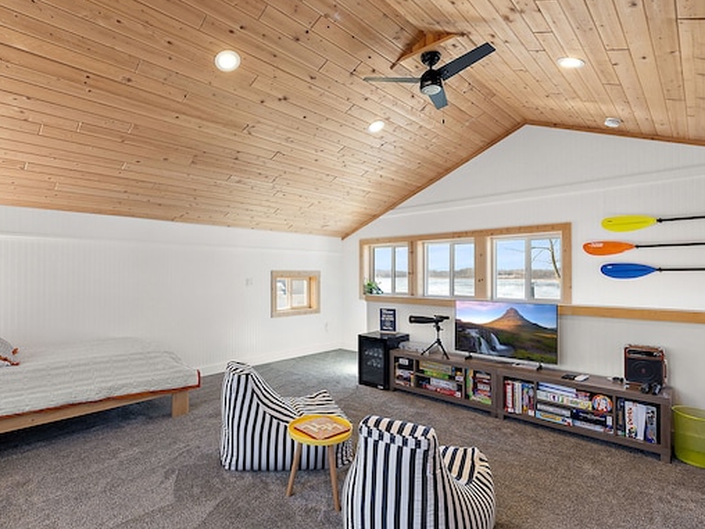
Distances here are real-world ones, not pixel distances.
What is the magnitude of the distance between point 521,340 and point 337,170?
2823 millimetres

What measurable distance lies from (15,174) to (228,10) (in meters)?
2.62

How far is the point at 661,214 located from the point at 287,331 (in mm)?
5046

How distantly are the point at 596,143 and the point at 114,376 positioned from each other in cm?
544

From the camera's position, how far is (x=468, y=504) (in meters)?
2.11

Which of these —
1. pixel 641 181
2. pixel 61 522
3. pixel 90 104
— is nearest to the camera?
pixel 61 522

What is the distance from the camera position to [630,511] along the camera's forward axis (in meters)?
2.71

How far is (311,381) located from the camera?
5439mm

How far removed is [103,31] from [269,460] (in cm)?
310

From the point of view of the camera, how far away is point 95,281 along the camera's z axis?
471cm

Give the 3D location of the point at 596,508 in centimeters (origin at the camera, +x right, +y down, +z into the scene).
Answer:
(149, 150, 272)

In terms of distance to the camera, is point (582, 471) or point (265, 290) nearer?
point (582, 471)

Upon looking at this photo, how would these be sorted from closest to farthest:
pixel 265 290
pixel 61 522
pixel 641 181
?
pixel 61 522 < pixel 641 181 < pixel 265 290

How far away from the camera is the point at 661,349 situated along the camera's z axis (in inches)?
153

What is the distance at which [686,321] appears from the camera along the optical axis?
3.79m

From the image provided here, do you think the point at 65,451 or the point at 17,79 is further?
the point at 65,451

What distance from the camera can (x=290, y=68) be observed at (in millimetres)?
3286

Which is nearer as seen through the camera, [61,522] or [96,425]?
[61,522]

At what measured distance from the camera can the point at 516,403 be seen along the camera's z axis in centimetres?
424

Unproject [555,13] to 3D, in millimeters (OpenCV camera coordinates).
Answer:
(1099, -1373, 2350)

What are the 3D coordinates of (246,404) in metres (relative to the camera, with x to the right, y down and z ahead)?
(-0.78, 1.02, 2.96)

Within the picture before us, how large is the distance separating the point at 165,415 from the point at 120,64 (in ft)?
10.5

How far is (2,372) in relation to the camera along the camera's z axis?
3.06 metres
